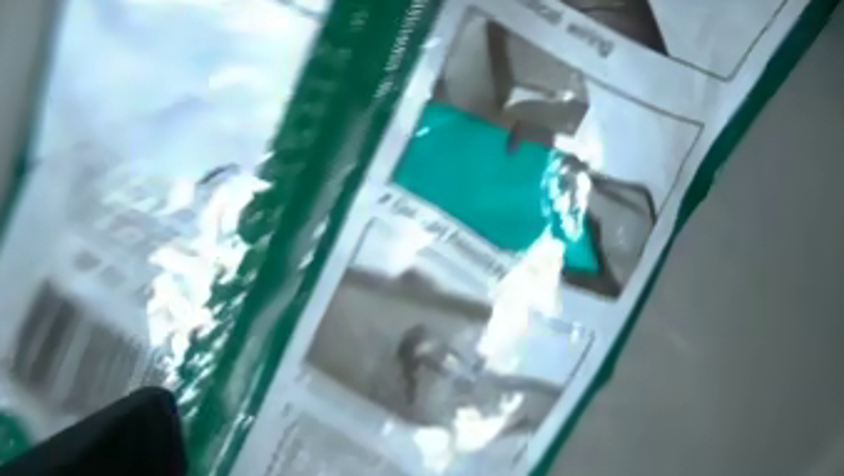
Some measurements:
From the viewpoint of someone looking back toward the camera, is the green pack @ (481, 200) right of the barcode @ (58, 352)?
1) yes
2) no
Answer:
2)
If you tore the picture into two strips with a vertical tear separating the green pack @ (481, 200) from the barcode @ (58, 352), which strip would the green pack @ (481, 200) be on, the left or right strip?
1) right
2) left
Answer:
1)
Suppose the picture is drawn on a screen starting at its bottom row. Which shows up first, the barcode @ (58, 352) or the green pack @ (481, 200)?
1) the barcode
2) the green pack
Answer:
1)
Pushing a blind up over this picture from the bottom, which disappears first: the green pack @ (481, 200) or the barcode @ (58, 352)?
1) the green pack
2) the barcode
Answer:
2)
